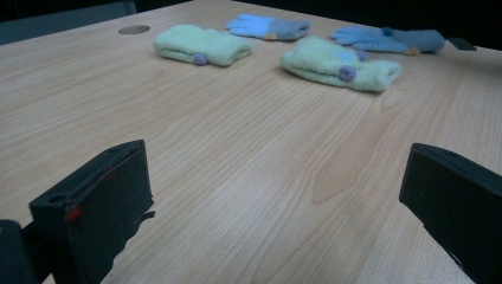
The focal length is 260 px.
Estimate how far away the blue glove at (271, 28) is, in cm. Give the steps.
True span ≈ 12.4 cm
Opposite edges: (228, 23), (306, 32)
Apparent span = √((306 − 228)² + (32 − 23)²) = 79 px
Distance from the camera = focal length × true span / apparent span = 260 × 12.4 / 79 = 40.8 cm
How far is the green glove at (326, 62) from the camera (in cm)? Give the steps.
True span ≈ 10.6 cm
Opposite edges: (290, 50), (390, 83)
Apparent span = √((390 − 290)² + (83 − 50)²) = 105 px
Distance from the camera = focal length × true span / apparent span = 260 × 10.6 / 105 = 26.2 cm
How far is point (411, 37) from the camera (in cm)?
33.1
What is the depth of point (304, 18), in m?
0.452
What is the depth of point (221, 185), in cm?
16.3
